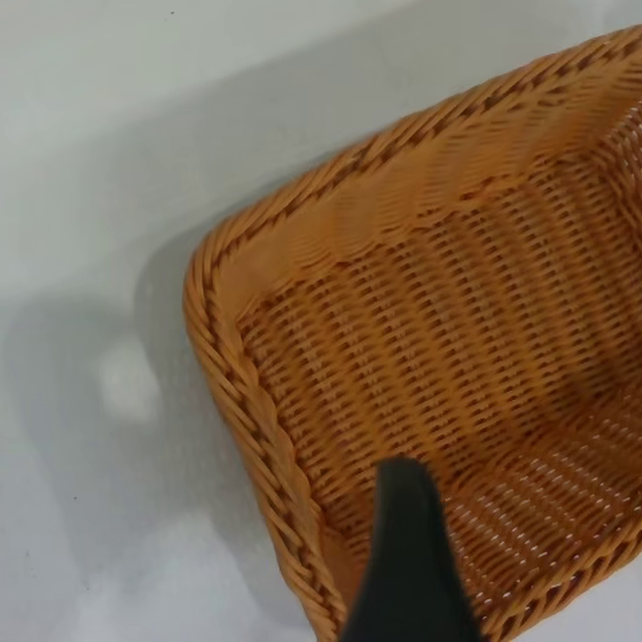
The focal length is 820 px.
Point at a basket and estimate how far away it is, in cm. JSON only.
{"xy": [460, 300], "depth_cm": 42.6}
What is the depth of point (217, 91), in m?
0.41
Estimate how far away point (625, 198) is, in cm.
45.1
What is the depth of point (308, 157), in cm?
42.1
